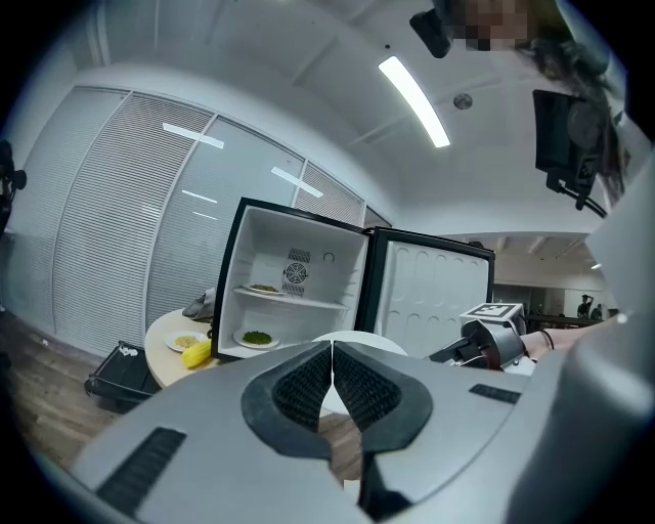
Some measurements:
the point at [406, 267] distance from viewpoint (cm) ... 40.8
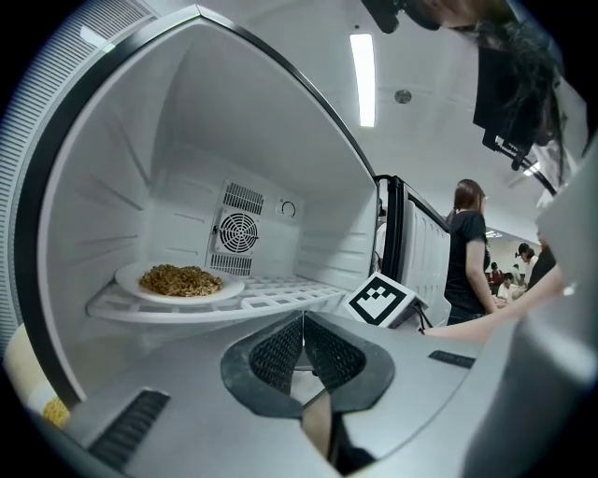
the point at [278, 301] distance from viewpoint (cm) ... 17.3
